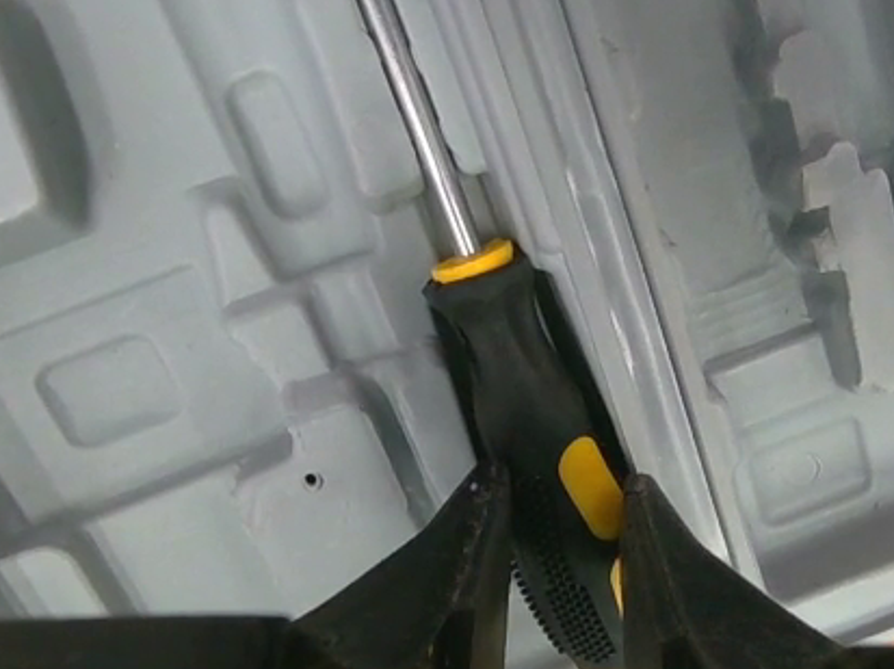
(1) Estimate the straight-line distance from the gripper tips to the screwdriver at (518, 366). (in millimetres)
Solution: 28 millimetres.
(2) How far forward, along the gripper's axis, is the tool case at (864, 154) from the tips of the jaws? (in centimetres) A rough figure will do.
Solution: 5 centimetres.
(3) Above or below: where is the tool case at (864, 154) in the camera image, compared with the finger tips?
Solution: Above.
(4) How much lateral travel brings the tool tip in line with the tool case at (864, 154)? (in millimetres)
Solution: 53 millimetres to the right.
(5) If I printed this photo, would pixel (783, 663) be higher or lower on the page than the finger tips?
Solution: Lower.
